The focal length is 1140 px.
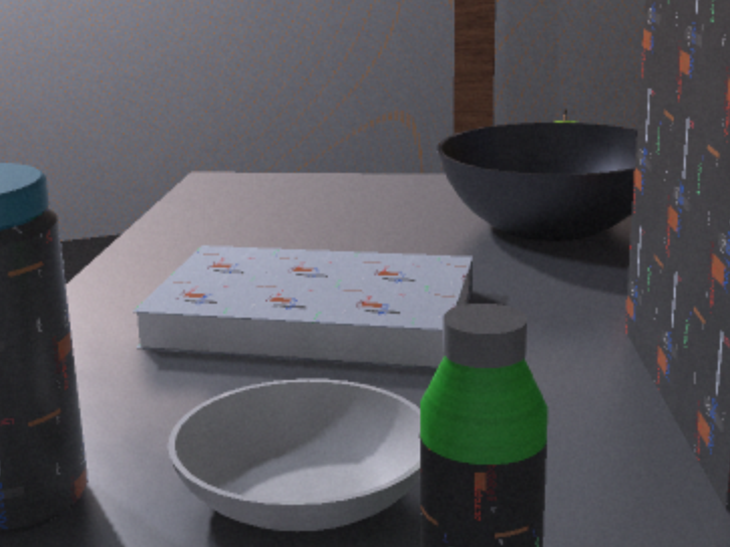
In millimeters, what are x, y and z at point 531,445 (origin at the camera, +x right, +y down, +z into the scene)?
(59, 62, 412)

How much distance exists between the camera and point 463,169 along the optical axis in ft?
2.761

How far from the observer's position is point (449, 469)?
1.358 ft

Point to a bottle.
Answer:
[483,471]

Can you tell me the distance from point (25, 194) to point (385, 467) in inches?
8.14

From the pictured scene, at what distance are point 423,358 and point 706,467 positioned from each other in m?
0.176

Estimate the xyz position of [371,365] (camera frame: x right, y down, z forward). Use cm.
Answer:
(0.3, 5.3, 65.9)

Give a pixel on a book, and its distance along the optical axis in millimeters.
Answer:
(306, 306), 680 millimeters

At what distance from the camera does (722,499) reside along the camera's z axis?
20.10 inches

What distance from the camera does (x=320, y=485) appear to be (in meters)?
0.522

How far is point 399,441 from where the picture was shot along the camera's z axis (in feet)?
1.765

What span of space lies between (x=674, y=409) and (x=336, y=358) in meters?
0.189

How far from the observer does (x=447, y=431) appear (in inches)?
16.12

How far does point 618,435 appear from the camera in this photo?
1.885ft

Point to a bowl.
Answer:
[539,194]

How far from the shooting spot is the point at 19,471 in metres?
0.478
